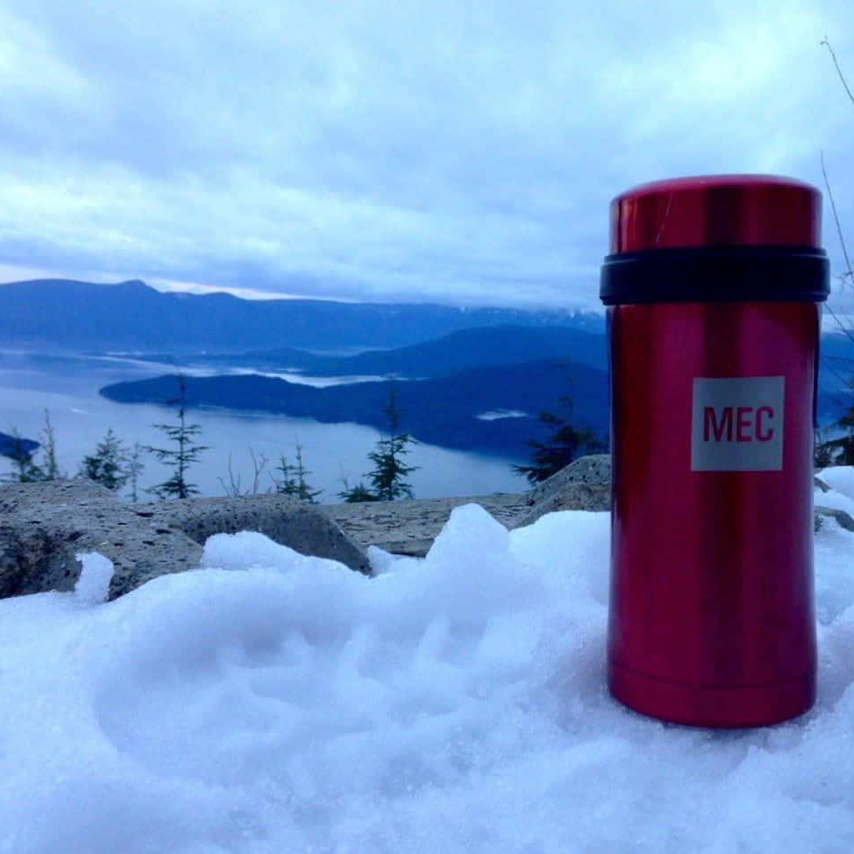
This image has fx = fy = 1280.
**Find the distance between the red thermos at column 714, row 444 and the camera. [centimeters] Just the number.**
44.5

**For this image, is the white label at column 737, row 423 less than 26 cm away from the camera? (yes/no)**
no

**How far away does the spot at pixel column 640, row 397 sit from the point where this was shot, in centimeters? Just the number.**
45.5

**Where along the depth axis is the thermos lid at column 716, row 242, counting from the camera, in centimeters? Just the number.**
43.4

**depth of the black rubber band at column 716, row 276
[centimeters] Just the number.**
43.5

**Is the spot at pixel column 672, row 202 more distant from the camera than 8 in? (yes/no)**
yes

